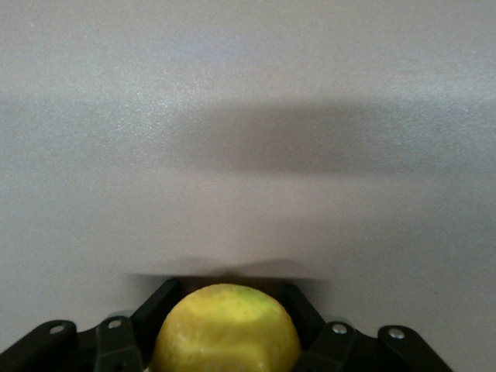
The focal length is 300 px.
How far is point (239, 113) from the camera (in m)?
0.130
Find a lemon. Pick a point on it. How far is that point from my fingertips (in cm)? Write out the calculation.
Where the fingertips would meet: pixel (231, 302), depth ~ 16.4 cm
Lemon: pixel (226, 327), depth ~ 10.8 cm
Forward = object depth - fingertip depth = 10.8 - 16.4 = -5.6 cm
Right of the fingertips ~ 0.2 cm
Down from the fingertips ~ -1.2 cm
Distance = sqrt(forward**2 + right**2 + down**2) = sqrt((-5.6)**2 + 0.2**2 + (-1.2)**2) = 5.7 cm
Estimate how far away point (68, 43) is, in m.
0.126
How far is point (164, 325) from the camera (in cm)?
11.6
